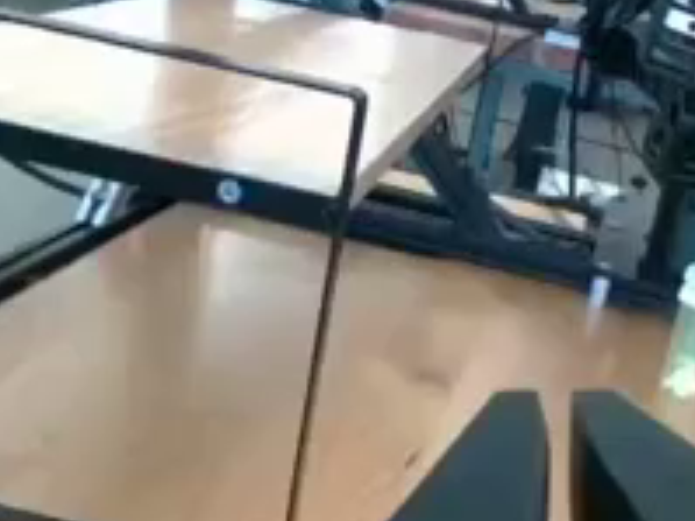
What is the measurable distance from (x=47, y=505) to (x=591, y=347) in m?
0.350

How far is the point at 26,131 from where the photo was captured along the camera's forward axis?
37.1 cm

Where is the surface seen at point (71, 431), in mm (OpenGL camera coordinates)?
(-115, -72, -489)

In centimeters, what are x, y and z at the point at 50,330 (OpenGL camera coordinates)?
(-14.6, -3.5, -58.1)

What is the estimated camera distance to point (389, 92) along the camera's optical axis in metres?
0.543

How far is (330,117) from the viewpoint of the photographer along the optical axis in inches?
18.24

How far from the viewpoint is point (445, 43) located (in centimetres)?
72.0

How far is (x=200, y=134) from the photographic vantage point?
395 millimetres

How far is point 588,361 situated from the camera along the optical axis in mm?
649

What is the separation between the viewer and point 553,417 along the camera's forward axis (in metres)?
0.574

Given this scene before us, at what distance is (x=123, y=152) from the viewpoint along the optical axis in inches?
14.37

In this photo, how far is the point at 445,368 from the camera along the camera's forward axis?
1.998ft

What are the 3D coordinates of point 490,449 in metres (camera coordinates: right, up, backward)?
(0.012, -0.015, -0.091)
